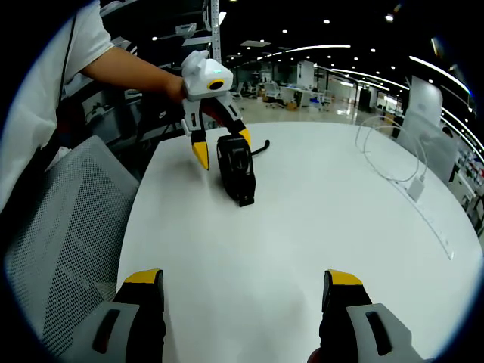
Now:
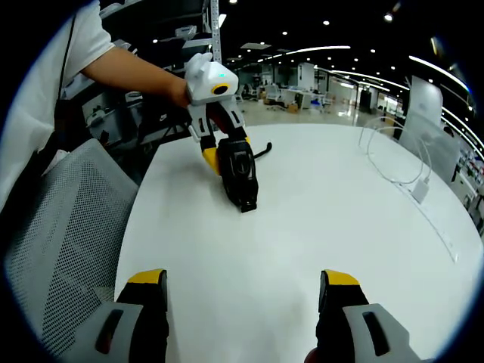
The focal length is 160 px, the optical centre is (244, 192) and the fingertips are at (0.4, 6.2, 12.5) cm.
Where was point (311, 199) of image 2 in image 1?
[308, 195]
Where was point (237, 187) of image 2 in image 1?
[235, 182]
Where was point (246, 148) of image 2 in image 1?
[243, 145]
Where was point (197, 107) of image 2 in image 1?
[193, 102]
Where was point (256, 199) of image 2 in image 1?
[254, 194]
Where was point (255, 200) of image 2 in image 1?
[252, 195]
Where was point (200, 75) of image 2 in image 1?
[196, 71]
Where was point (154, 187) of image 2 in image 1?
[154, 184]
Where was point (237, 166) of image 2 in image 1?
[236, 162]
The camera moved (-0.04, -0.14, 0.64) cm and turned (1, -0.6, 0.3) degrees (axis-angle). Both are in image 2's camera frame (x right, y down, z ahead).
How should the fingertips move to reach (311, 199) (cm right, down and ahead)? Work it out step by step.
Match in image 1: (308, 195)
Lens distortion: small
Corrected for the turn = (308, 195) rotated by (-1, 0.6, -0.3) degrees = (310, 197)
Shift in y = 197 - 199 = -2 px, too small to triangulate
Depth by eye ~ 24.6 cm
Right of the camera ~ 11.1 cm
Down from the camera ~ 1.2 cm
Offset = (right, down, depth) - fingertips = (11.1, 1.2, 24.6) - (0.4, 6.2, 12.5) = (10.7, -5.0, 12.1) cm
Would the fingertips close on that exact spot? no
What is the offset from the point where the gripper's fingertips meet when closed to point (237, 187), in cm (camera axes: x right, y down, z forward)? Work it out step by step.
Match in image 1: (235, 182)
Lens distortion: small
Corrected for the turn = (235, 182) rotated by (-1, 0.6, -0.3) degrees = (237, 185)
Shift in y = 185 - 187 = -2 px, too small to triangulate
Depth by eye ~ 22.7 cm
Right of the camera = (x - centre x) * depth / focal length = (237 - 244) * 22.7 / 160 = -1.0 cm
Down from the camera = (y - centre y) * depth / focal length = (187 - 192) * 22.7 / 160 = -0.7 cm
Offset = (right, down, depth) - fingertips = (-1.0, -0.7, 22.7) - (0.4, 6.2, 12.5) = (-1.4, -6.9, 10.2) cm
Would the fingertips close on that exact spot? no
